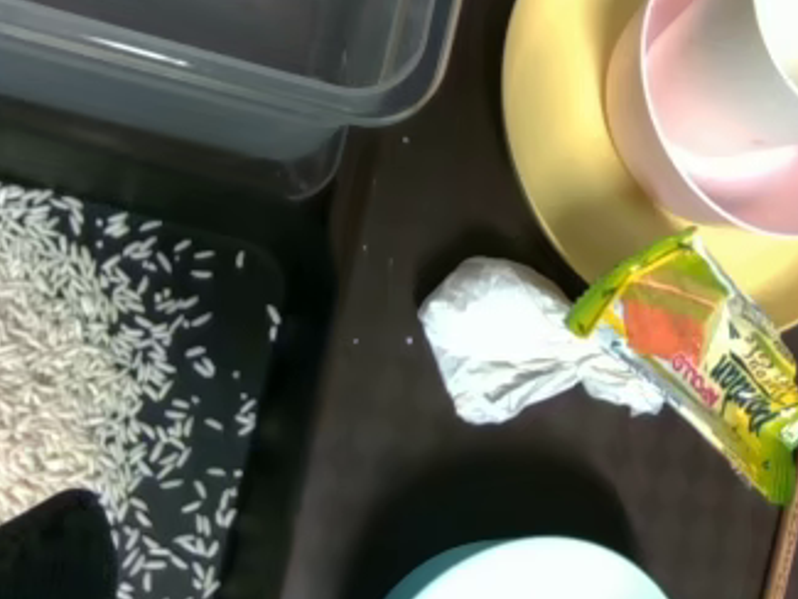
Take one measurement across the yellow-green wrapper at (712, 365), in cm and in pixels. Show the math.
Actual size ≈ 4.9 cm
Edge pixels: (675, 409), (760, 310)
Size in the image = sqrt((760 - 675)^2 + (409 - 310)^2) = 130 px
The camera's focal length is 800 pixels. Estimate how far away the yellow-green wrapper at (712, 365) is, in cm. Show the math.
Depth = focal length * actual size / size in the image = 800 * 4.9 / 130 = 30.2 cm
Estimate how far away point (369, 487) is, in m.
0.271
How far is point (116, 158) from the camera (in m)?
0.254
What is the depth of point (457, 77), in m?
0.304
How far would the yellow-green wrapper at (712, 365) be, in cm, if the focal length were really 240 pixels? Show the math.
Depth = focal length * actual size / size in the image = 240 * 4.9 / 130 = 9.0 cm
